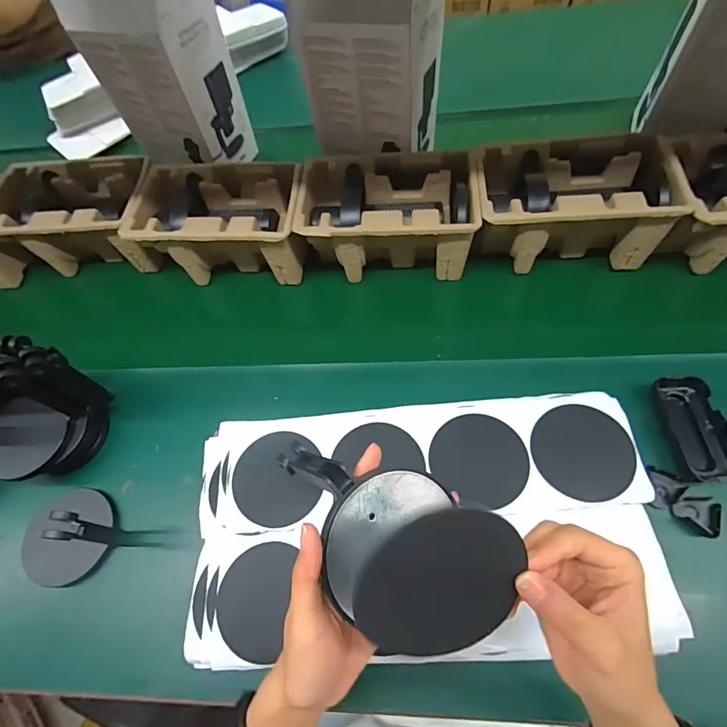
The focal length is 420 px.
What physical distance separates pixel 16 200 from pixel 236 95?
0.367 meters

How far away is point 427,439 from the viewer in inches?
16.95

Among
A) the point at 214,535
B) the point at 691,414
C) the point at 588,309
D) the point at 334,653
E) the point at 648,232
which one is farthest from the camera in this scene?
the point at 588,309

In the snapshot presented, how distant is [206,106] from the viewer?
2.069 ft

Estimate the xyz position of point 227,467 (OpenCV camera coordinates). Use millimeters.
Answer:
(-143, 110, 437)

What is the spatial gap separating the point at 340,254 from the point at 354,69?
235 mm

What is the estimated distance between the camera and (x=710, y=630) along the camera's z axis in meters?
0.371

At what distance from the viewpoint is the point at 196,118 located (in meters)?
0.618

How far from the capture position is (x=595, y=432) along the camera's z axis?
416 mm

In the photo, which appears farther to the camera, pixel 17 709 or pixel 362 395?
pixel 17 709

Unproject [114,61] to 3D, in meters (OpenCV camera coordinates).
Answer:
(-0.352, -0.426, 0.596)

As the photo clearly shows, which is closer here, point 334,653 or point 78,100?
point 334,653

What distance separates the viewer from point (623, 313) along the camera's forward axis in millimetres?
599

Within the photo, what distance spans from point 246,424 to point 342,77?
1.511ft

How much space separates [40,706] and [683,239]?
1.458m

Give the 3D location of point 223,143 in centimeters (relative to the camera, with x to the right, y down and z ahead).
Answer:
(-22.7, -35.5, 68.4)

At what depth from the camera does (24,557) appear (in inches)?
17.57

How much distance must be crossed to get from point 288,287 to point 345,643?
0.482m

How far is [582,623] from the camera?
0.728ft

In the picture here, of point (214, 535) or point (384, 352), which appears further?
point (384, 352)

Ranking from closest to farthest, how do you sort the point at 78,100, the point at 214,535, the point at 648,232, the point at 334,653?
the point at 334,653 → the point at 214,535 → the point at 648,232 → the point at 78,100

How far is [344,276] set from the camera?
0.605 meters

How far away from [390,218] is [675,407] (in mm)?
385
